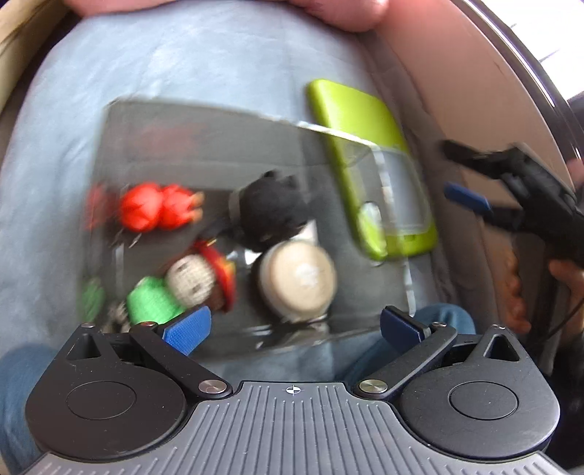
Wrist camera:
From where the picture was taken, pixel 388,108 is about 622 millimeters away.
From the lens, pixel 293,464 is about 38 millimeters away.
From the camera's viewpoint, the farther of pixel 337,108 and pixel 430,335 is pixel 337,108.
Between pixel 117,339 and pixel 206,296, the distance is 168 millimeters.
